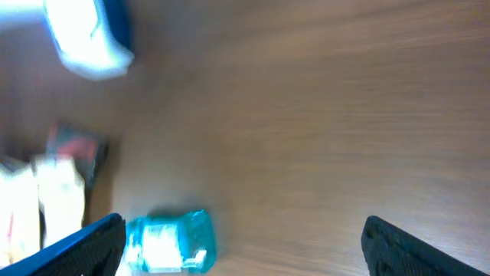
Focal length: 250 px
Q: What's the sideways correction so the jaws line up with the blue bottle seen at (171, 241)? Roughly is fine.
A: Best guess: 4 in to the left.
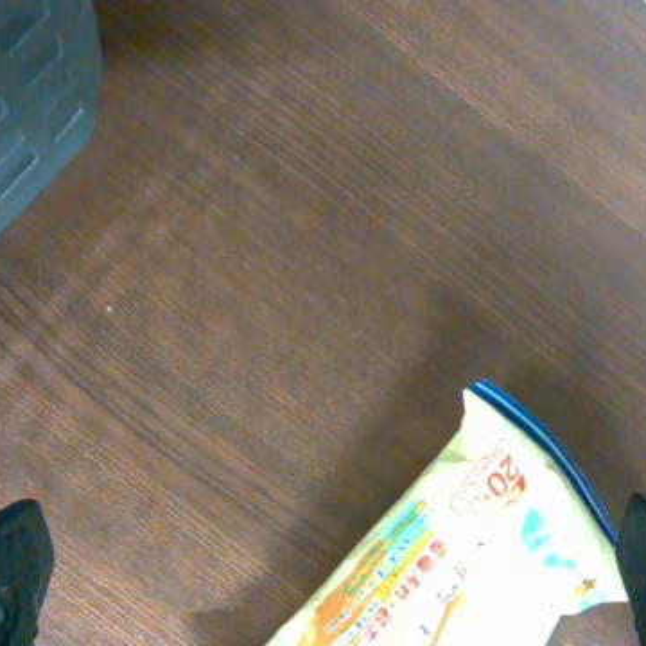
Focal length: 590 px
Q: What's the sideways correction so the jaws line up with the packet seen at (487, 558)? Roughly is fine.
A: Best guess: 3 in to the right.
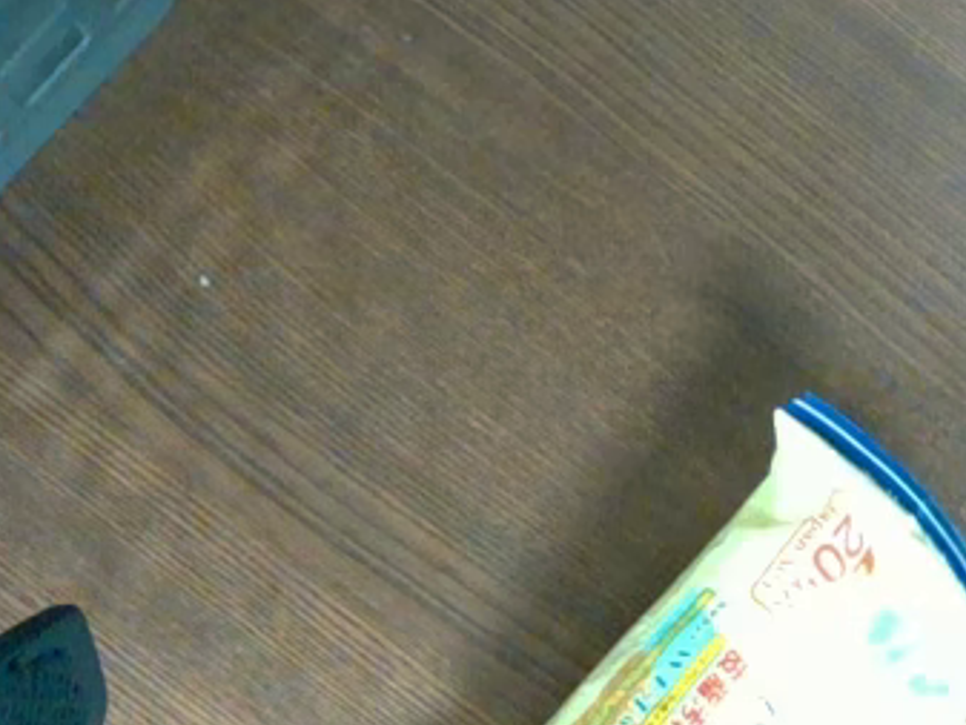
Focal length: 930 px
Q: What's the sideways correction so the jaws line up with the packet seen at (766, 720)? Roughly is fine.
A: Best guess: 2 in to the right.
